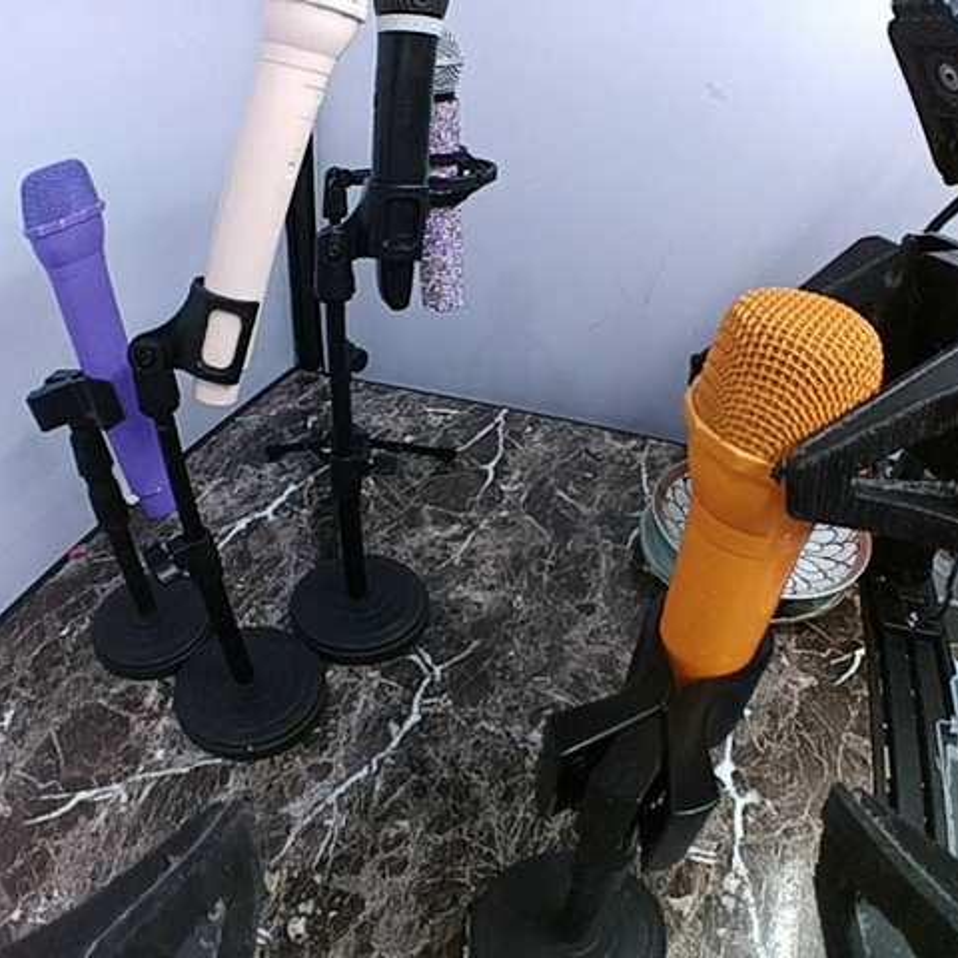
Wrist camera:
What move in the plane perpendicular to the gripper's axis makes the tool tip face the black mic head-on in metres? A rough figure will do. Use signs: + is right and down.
-0.07, -0.19
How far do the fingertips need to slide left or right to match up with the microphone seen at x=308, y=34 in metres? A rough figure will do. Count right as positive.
-0.10
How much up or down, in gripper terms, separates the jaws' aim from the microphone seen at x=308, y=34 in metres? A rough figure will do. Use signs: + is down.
-0.16
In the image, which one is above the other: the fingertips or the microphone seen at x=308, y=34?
the microphone seen at x=308, y=34
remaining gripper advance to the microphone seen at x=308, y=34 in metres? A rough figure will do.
0.23
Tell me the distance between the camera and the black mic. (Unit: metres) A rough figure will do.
0.31
